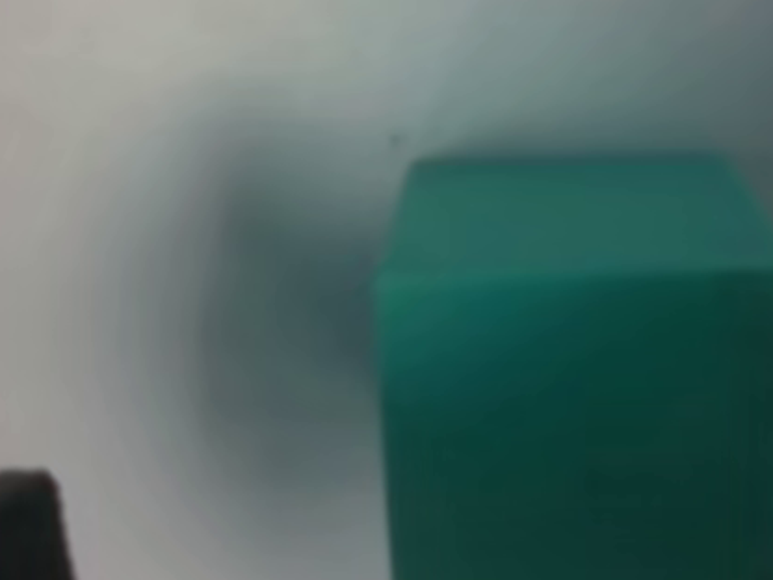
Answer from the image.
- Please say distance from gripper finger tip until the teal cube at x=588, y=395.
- Estimated at 0.023 m.
